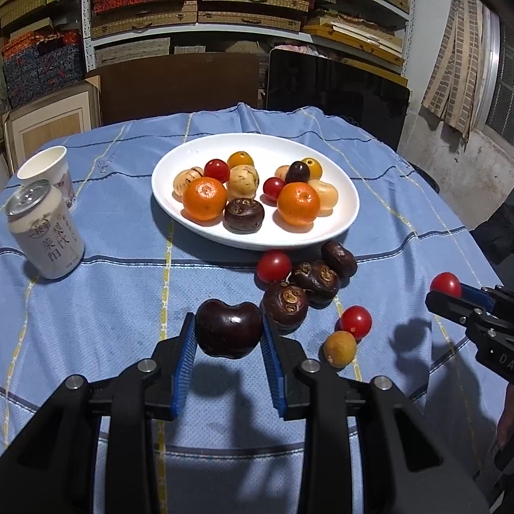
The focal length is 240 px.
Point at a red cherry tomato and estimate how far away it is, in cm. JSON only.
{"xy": [274, 265], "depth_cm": 20.4}
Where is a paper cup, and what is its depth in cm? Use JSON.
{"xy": [56, 161], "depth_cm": 21.2}
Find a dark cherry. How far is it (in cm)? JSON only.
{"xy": [227, 331], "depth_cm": 10.5}
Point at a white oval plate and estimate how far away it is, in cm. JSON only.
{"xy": [269, 152], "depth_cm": 36.0}
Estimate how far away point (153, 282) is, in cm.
21.6
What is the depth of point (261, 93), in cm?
107.2
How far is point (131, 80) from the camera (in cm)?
89.8
